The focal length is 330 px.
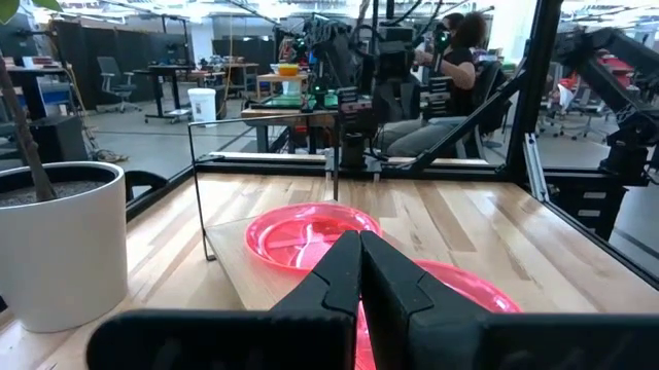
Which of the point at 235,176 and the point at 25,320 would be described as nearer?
the point at 25,320

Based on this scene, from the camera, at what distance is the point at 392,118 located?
20.29 inches

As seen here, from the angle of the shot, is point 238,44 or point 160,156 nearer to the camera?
point 160,156

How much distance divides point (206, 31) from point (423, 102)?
17.300 ft

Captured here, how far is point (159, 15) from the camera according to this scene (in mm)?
4917

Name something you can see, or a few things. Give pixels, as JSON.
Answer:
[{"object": "seated person", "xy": [452, 71]}]

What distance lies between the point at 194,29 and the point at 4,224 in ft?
18.086

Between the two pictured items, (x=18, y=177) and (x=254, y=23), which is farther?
(x=254, y=23)

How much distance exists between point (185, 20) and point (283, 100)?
3.783 meters

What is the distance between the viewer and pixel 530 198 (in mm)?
696

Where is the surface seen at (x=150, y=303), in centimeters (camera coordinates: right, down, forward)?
(-19.9, 12.7, 36.3)

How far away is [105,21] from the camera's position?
194.46 inches

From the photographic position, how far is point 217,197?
2.168 ft

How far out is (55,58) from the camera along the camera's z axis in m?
3.704

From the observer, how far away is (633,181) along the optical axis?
0.774 meters

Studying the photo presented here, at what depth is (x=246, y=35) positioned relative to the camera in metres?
4.867

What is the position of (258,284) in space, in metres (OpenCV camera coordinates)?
(-0.071, 0.093, 0.322)

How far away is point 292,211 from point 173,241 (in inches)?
7.55
